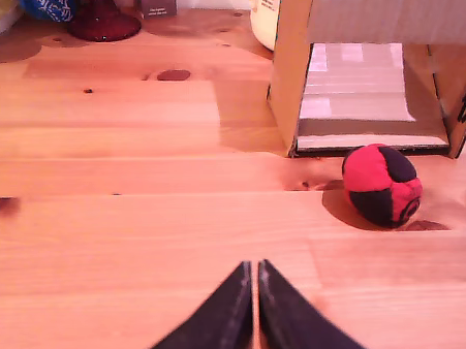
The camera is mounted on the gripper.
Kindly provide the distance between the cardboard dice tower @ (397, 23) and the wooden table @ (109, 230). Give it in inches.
9.8in
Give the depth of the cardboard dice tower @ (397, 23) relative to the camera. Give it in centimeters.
33.0cm
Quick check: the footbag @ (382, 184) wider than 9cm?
No
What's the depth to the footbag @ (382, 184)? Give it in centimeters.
32.0cm
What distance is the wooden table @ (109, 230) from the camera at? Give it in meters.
0.320m
